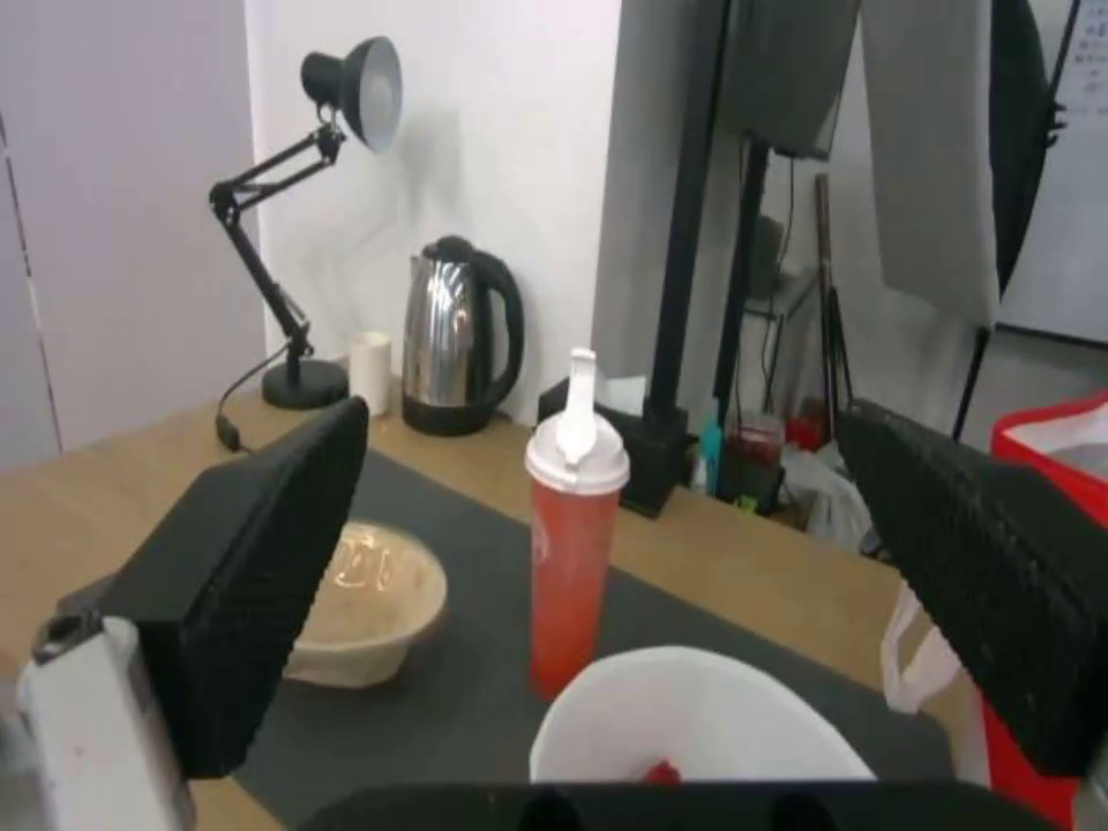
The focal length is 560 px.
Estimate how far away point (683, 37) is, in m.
0.94
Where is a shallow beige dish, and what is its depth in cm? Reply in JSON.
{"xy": [382, 586], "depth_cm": 55.4}
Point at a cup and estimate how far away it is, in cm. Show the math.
Pixel: (578, 465)
Opposite edges: (532, 525), (615, 523)
Size in the image = √((615 − 532)² + (525 − 523)²) = 83 px
True size ≈ 7.0 cm
Depth = focal length × true size / size in the image = 560 × 7.0 / 83 = 47.2 cm
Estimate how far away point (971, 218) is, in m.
1.38
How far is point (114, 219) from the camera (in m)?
1.11
